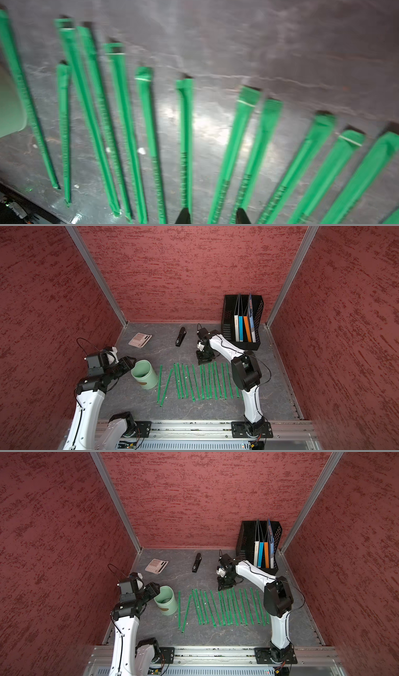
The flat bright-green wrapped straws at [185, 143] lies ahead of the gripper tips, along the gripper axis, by eight centimetres.
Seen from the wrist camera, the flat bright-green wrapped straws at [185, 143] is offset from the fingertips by three centimetres left.
